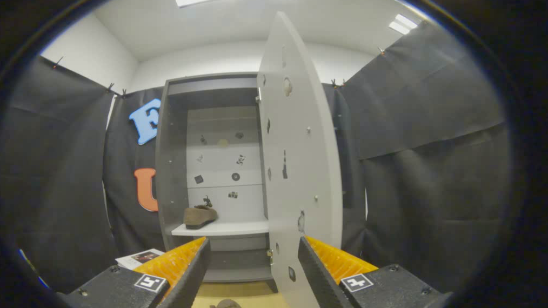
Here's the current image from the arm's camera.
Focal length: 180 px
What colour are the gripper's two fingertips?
Orange-yellow

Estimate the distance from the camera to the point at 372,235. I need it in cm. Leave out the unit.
101.2

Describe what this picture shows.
A robot gripper faces a tall, open grey cabinet with an item on its shelf, in a space lined with dark cloth.

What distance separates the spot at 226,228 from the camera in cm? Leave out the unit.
52.0

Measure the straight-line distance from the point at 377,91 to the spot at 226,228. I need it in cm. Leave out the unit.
129.3

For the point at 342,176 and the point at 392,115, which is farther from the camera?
point at 342,176

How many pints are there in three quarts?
Six pints

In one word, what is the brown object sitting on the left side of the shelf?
Shoe

